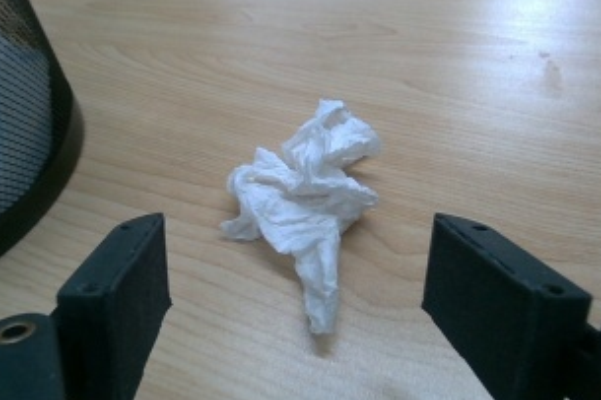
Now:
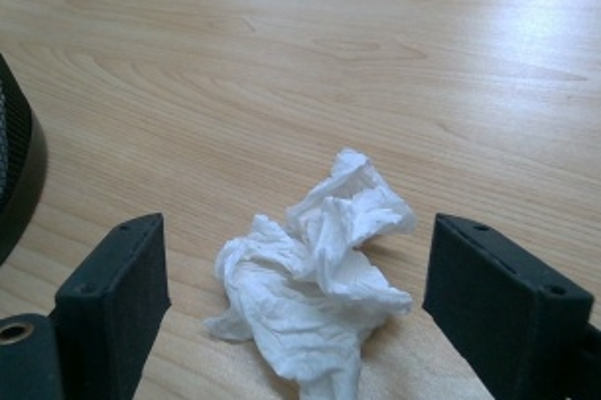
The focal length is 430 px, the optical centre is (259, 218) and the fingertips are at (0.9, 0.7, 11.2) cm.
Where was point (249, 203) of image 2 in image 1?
[252, 147]
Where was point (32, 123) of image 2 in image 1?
[72, 99]
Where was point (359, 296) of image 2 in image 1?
[334, 185]
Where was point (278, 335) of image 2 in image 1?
[277, 227]
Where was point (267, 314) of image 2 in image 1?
[268, 211]
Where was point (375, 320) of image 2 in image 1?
[351, 214]
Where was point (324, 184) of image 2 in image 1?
[309, 122]
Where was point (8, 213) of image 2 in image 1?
[55, 167]
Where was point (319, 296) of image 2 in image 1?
[307, 202]
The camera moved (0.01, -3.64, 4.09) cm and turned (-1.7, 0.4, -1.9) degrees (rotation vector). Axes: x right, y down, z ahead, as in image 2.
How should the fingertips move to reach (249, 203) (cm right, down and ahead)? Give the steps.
Match in image 1: (252, 147)
Lens distortion: small
With the camera's turn undone = (252, 147) rotated by (1.7, -0.4, 1.9) degrees = (252, 134)
Parallax in y = 134 - 203 = -69 px
Pixels from centre = 134 - 218 = -84 px
Depth = (focal length * move down - pixels from centre * move ahead) / parallax = (430 * (-3.64) - (-84) * 4.09) / (-69) = (-1565.2 - (-343.56)) / (-69) = -1221.64 / (-69) = 17.7 cm
Right of the camera = (x - centre x) * depth / focal length = (249 - 259) * 17.7 / 430 = -0.4 cm
Down from the camera = (y - centre y) * depth / focal length = (203 - 218) * 17.7 / 430 = -0.6 cm
Offset = (right, down, depth) - fingertips = (-0.4, -0.6, 17.7) - (0.9, 0.7, 11.2) = (-1.3, -1.3, 6.5) cm
Would the fingertips close on that exact spot? no
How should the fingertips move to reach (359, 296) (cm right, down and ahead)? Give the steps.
Match in image 1: (334, 185)
Lens distortion: small
With the camera's turn undone = (334, 185) rotated by (1.7, -0.4, 1.9) degrees = (332, 175)
Parallax in y = 175 - 296 = -121 px
Pixels from centre = 175 - 218 = -43 px
Depth = (focal length * move down - pixels from centre * move ahead) / parallax = (430 * (-3.64) - (-43) * 4.09) / (-121) = (-1565.2 - (-175.87)) / (-121) = -1389.33 / (-121) = 11.5 cm
Right of the camera = (x - centre x) * depth / focal length = (359 - 259) * 11.5 / 430 = 2.7 cm
Down from the camera = (y - centre y) * depth / focal length = (296 - 218) * 11.5 / 430 = 2.1 cm
Offset = (right, down, depth) - fingertips = (2.7, 2.1, 11.5) - (0.9, 0.7, 11.2) = (1.8, 1.4, 0.3) cm
Would the fingertips close on that exact spot? maybe
